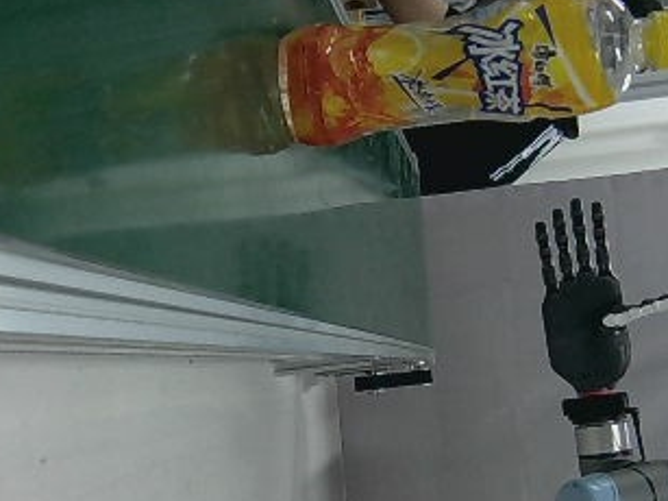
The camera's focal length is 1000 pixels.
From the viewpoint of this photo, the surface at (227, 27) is 45.2 centimetres away.
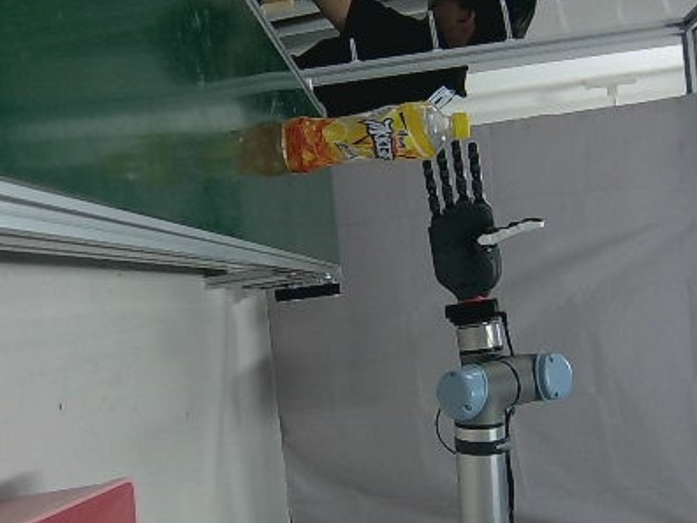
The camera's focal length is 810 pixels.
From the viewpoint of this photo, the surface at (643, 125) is 164.0 centimetres away.
